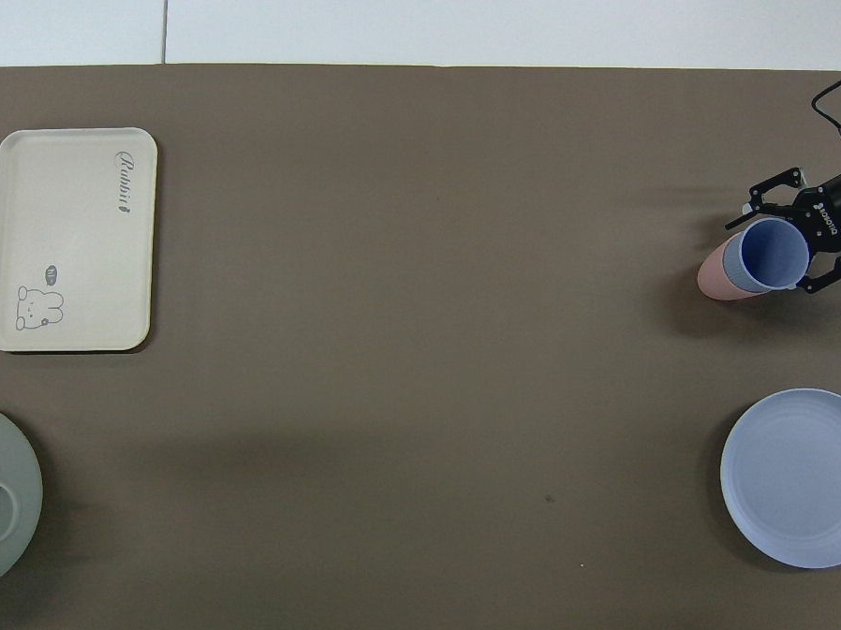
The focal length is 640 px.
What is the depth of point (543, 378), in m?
0.850
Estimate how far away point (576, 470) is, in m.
0.841
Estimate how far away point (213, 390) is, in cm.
85.1
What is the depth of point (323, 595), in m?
0.819
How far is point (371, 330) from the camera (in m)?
0.860
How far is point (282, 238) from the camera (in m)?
0.876
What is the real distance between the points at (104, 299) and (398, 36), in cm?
54.3
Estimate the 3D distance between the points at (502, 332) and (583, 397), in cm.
13.7
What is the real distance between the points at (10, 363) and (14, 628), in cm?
33.7
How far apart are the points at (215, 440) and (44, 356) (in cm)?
25.4
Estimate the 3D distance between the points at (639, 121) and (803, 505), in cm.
55.4
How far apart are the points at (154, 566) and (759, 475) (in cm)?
79.0
